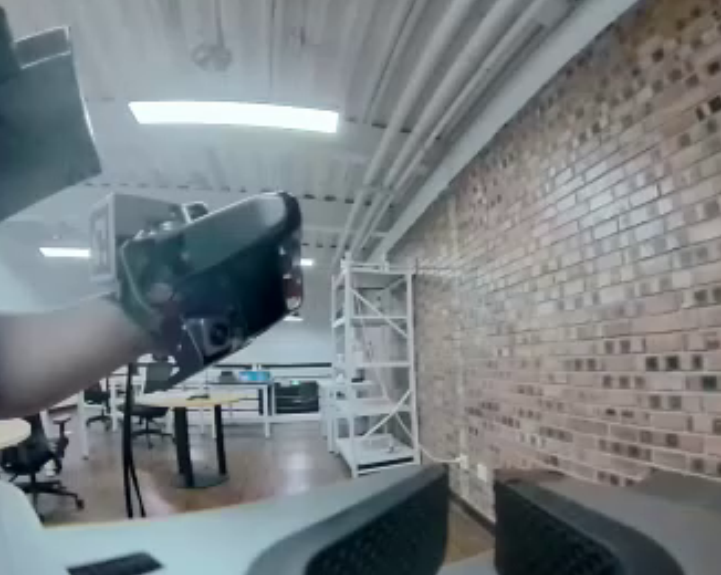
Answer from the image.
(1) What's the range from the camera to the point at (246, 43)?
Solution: Around 1920 millimeters.
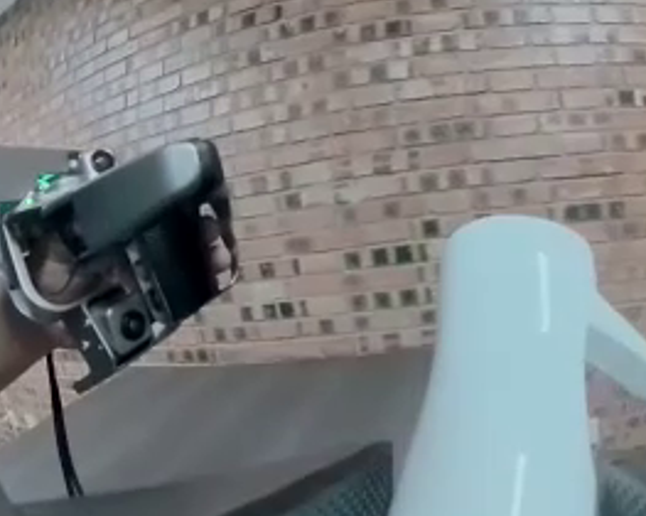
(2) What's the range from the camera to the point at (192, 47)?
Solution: Around 1158 millimeters.
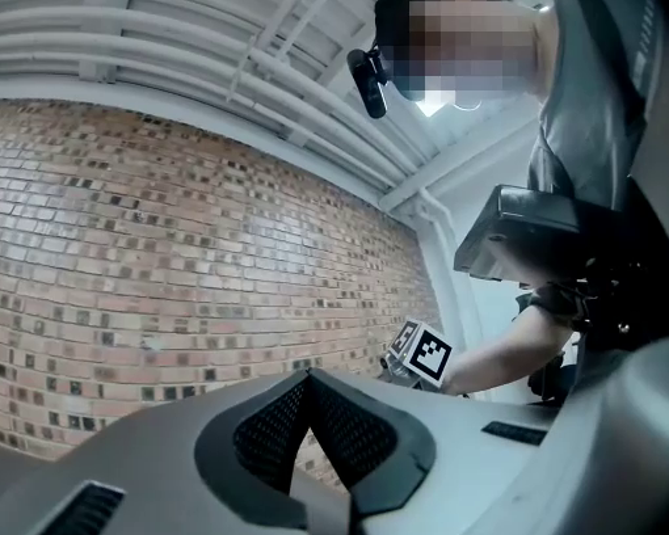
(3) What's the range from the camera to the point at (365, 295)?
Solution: Around 1359 millimeters.
